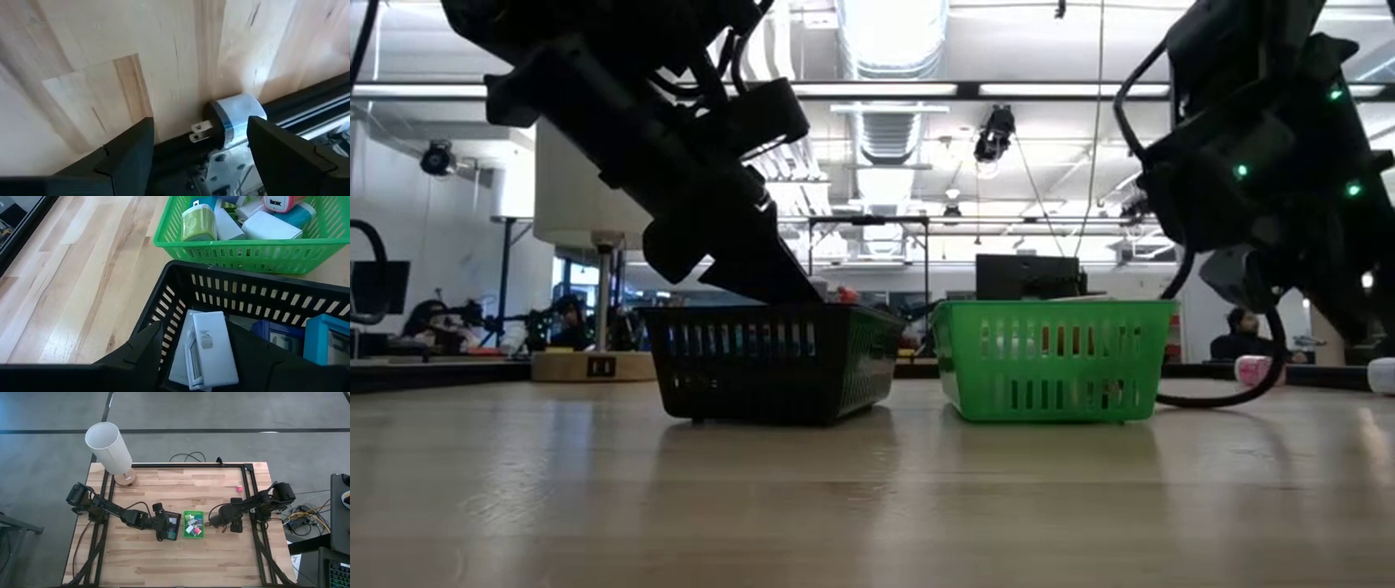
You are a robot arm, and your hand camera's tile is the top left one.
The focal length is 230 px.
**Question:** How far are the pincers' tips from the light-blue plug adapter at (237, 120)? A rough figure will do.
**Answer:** 5 cm from the fingertips.

